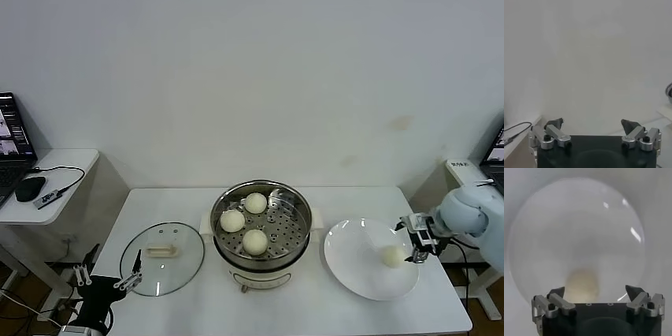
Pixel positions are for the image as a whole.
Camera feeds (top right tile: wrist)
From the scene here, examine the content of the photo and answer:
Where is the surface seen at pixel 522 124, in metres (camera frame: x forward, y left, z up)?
(0.674, 0.297, -0.183)

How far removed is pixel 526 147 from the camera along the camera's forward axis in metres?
0.79

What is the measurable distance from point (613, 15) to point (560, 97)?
446 mm

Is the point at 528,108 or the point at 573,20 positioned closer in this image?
the point at 573,20

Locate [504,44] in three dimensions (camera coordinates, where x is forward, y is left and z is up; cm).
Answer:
(72.2, 40.5, 18.9)

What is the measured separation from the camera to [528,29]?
70.2cm

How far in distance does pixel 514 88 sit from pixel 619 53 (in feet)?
1.77

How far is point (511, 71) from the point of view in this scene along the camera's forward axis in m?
0.74

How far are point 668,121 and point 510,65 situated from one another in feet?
2.56

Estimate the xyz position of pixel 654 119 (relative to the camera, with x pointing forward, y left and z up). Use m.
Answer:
(0.709, -0.314, -0.169)

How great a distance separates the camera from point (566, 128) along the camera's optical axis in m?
0.76

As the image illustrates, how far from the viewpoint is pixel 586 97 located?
2.376 feet

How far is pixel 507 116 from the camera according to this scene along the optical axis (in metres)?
0.77

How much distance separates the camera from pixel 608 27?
26.30 inches

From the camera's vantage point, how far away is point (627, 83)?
698mm

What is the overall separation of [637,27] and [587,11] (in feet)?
0.76

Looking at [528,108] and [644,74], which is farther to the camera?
[528,108]

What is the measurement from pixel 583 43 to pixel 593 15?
129 mm

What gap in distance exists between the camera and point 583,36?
684 mm

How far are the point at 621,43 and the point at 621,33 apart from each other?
1.78 inches

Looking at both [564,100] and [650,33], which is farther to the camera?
[564,100]
